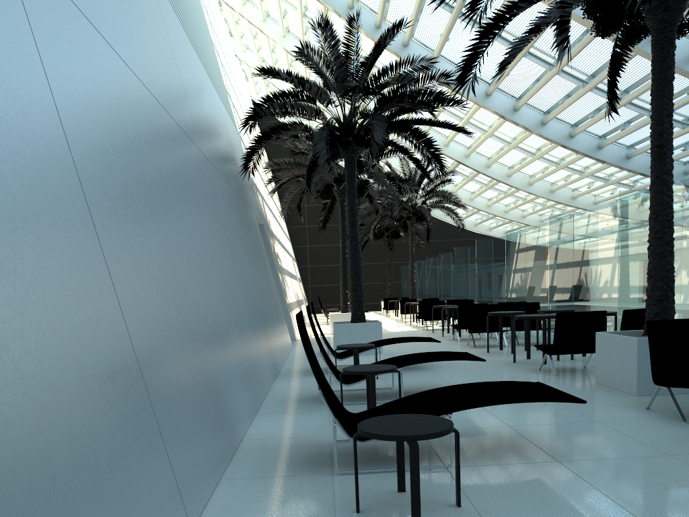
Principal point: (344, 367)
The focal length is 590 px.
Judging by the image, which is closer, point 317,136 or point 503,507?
point 503,507

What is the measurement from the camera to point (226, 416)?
4935 mm

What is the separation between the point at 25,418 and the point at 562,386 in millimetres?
6556

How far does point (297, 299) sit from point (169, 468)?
20.7 meters

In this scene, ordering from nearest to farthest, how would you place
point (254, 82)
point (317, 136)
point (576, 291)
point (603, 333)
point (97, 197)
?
point (97, 197) < point (603, 333) < point (317, 136) < point (576, 291) < point (254, 82)

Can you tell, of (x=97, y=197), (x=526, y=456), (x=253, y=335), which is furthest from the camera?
(x=253, y=335)

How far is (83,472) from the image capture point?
222 centimetres

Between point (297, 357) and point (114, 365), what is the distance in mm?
9172

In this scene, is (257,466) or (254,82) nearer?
(257,466)

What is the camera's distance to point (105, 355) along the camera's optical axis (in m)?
2.74

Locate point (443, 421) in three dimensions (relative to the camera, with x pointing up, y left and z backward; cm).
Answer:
(-31, -58, -342)

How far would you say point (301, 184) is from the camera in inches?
689

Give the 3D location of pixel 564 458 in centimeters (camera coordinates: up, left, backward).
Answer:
(-67, -162, -432)

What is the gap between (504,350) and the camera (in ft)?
38.2

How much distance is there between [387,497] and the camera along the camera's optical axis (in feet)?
12.1

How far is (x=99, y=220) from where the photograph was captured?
3158mm

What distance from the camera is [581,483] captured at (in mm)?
3770

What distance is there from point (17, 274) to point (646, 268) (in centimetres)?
928

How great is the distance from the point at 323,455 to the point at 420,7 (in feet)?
47.7

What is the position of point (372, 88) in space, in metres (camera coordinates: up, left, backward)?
(5.22, -0.52, -10.97)

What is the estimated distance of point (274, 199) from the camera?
94.9 ft

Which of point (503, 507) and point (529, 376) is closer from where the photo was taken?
point (503, 507)

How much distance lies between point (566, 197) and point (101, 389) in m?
24.9
